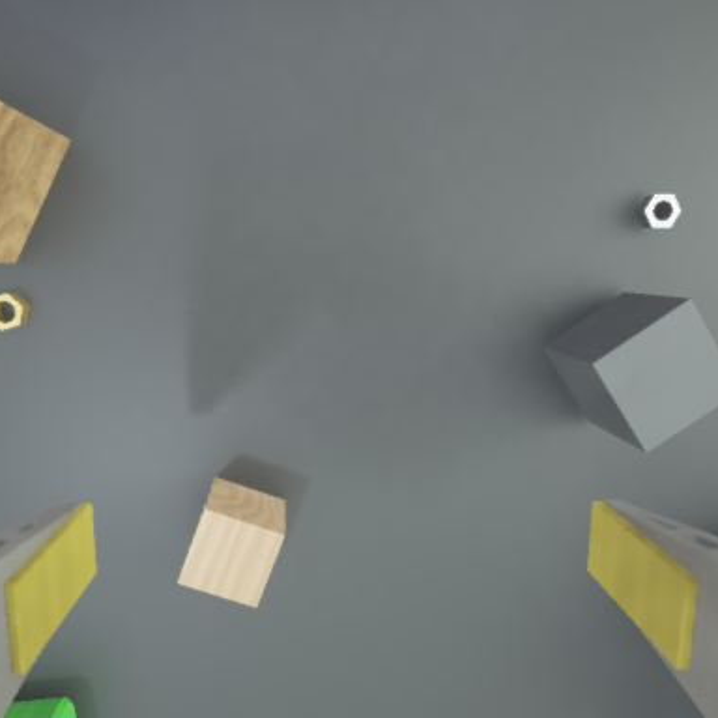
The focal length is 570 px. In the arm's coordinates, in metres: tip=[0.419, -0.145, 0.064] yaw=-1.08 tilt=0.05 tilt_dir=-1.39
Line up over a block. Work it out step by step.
Block: at (234, 543)
Going straight down, the gripper lands at: (325, 447)
Offset right in the image ≈ -0.028 m
Offset up in the image ≈ -0.020 m
Image right, in the arm's axes = (cos(yaw), sin(yaw)) = (cos(-1.08), sin(-1.08)) = (0.471, -0.882)
Image up, in the arm's axes = (-sin(yaw), cos(yaw)) = (0.882, 0.471)
Move = offset right × image right + offset up × image up = -0.028 × (0.471, -0.882) + (-0.020) × (0.882, 0.471) = (-0.031, 0.015) m
New position = tip + move = (0.419, -0.145) + (-0.031, 0.015) = (0.388, -0.130) m
Length of the move = √((-0.031)² + 0.015²) = 0.034 m
Lined up before moving (within 0.02 m)? 0.034 ≥ 0.02, so no
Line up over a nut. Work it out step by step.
Nut: at (0, 318)
Going straight down, the gripper lands at: (325, 447)
Offset right in the image ≈ -0.097 m
Offset up in the image ≈ 0.043 m
Image right, in the arm's axes = (cos(yaw), sin(yaw)) = (cos(-1.08), sin(-1.08)) = (0.471, -0.882)
Image up, in the arm's axes = (-sin(yaw), cos(yaw)) = (0.882, 0.471)
Move = offset right × image right + offset up × image up = -0.097 × (0.471, -0.882) + 0.043 × (0.882, 0.471) = (-0.008, 0.106) m
New position = tip + move = (0.419, -0.145) + (-0.008, 0.106) = (0.411, -0.039) m
Length of the move = √((-0.008)² + 0.106²) = 0.106 m
Lined up before moving (within 0.02 m)? 0.106 ≥ 0.02, so no
